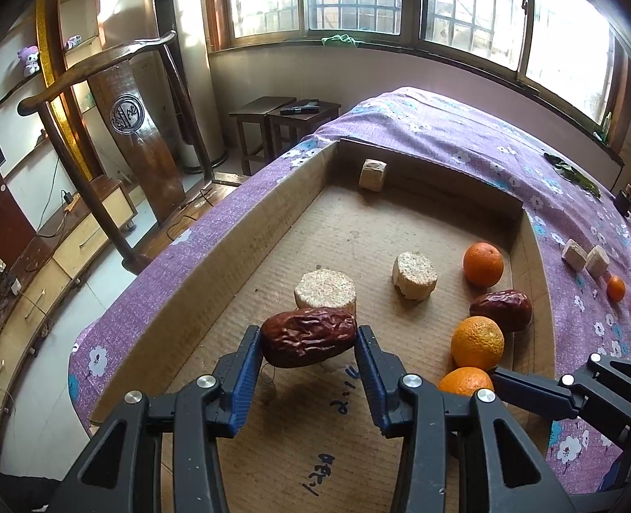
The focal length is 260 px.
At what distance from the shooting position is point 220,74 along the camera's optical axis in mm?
1422

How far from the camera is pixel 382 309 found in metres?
0.153

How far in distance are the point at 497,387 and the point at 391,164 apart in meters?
0.211

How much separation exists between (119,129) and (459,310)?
69.4 cm

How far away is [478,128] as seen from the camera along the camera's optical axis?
42.2 cm

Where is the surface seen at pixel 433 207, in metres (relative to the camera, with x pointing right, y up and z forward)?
(0.114, 0.048, 0.227)

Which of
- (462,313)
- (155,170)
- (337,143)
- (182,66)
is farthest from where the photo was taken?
(182,66)

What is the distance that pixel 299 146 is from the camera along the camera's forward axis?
30.0 cm

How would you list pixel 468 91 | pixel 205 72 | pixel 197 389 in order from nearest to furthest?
pixel 197 389 → pixel 468 91 → pixel 205 72

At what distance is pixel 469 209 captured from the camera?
0.219 m

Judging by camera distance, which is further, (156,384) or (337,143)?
(337,143)

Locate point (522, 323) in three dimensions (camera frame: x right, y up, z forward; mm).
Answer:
(138, -43, 124)

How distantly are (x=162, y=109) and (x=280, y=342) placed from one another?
191.3cm

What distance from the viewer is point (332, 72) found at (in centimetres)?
117.3

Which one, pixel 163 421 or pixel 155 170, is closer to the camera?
pixel 163 421

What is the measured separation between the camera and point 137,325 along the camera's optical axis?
141 millimetres

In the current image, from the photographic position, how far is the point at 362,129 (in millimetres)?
331

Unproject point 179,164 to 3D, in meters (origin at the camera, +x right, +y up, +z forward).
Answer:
(-1.052, 0.722, 1.694)

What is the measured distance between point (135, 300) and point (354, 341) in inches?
6.30

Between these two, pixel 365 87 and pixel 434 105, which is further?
pixel 365 87

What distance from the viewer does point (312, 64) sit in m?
1.179

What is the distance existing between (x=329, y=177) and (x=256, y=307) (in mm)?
151

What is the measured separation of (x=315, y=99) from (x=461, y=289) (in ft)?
5.046
